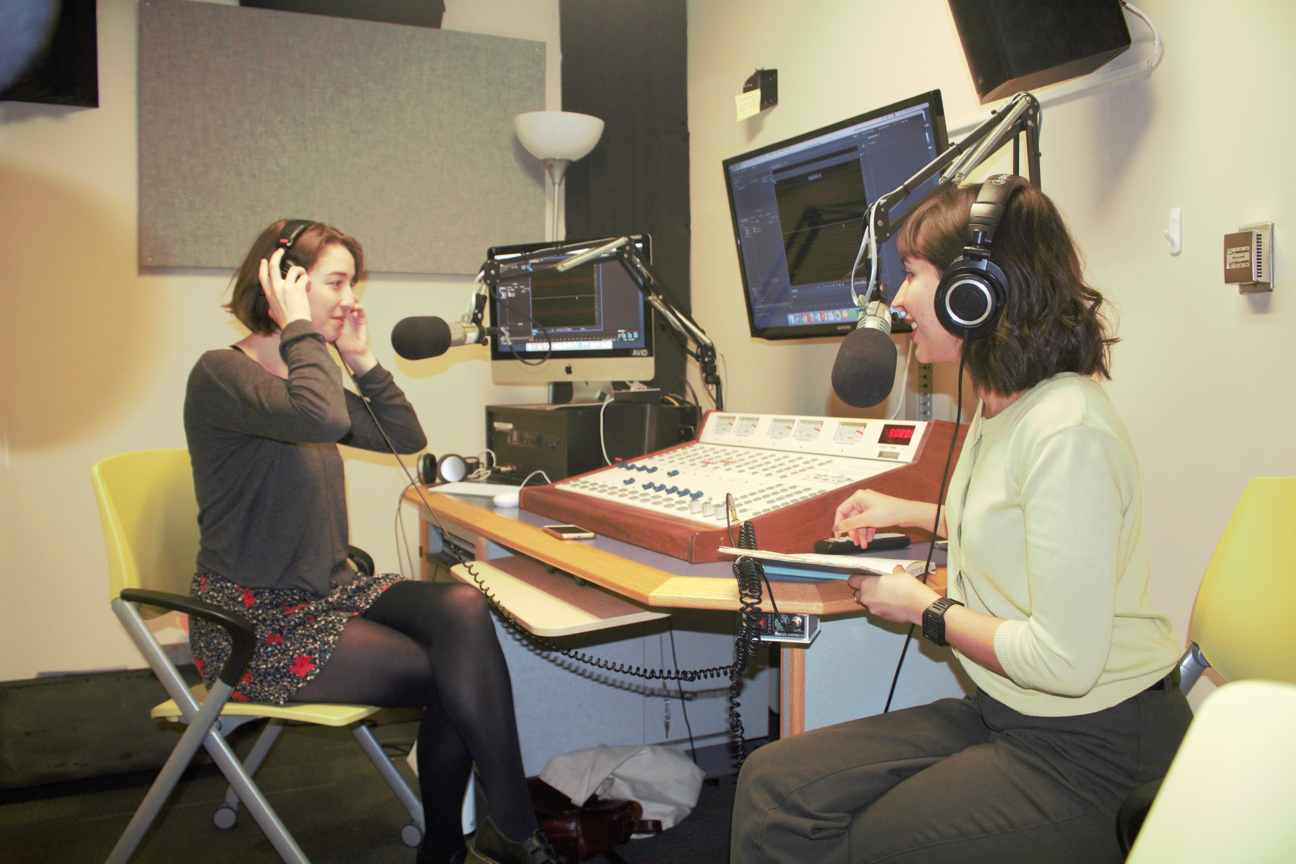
**Nearer to camera: the headphone cable located at x=935, y=526, or the floor lamp?**
That would be the headphone cable.

**In this picture, how far from the camera is the black over-ear headphone located at x=976, y=268?**
Looks like 1.28 m.

**Distance of the black over-ear headphone located at x=976, y=268 relative to the headphone cable located at x=935, y=526?**
About 0.36 m.

**Give the depth of the spot at x=796, y=305 relative to the camera.**
The spot at x=796, y=305 sits about 2.15 m away.

**The spot at x=537, y=329 is how far from the camera?**
Roughly 2.58 m from the viewpoint.

**I'd like to know which is nearer the camera: the spot at x=333, y=174 or the spot at x=838, y=8.**
The spot at x=838, y=8, it seems.

